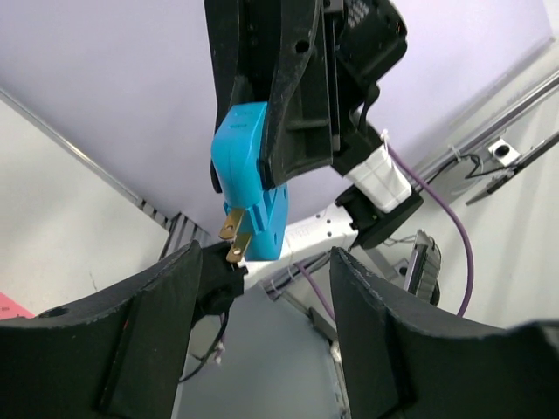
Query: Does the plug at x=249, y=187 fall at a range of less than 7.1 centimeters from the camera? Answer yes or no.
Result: No
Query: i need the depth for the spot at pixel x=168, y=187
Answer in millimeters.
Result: From the viewpoint of this photo, the spot at pixel x=168, y=187 is 748 millimeters away.
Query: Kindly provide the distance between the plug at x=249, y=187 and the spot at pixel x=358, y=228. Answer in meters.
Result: Going straight from the plug at x=249, y=187 to the spot at pixel x=358, y=228 covers 0.42 meters.
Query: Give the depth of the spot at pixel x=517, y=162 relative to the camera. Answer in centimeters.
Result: The camera is separated from the spot at pixel x=517, y=162 by 61 centimeters.
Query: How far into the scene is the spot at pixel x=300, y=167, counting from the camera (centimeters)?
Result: The spot at pixel x=300, y=167 sits 17 centimeters from the camera.
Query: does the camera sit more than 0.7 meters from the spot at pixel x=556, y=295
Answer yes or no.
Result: Yes
